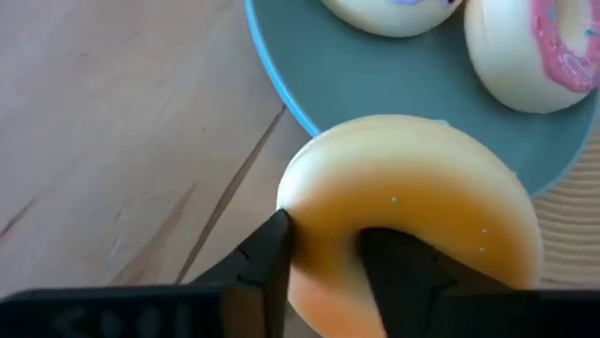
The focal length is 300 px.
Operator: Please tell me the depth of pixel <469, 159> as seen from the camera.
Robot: 7.8 centimetres.
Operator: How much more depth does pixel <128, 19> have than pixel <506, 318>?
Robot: 7.2 centimetres.
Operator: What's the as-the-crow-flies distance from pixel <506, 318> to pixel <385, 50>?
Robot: 12.6 centimetres.
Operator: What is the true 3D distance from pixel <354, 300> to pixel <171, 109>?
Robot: 9.6 centimetres.
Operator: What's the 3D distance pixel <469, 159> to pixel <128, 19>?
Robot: 12.9 centimetres.
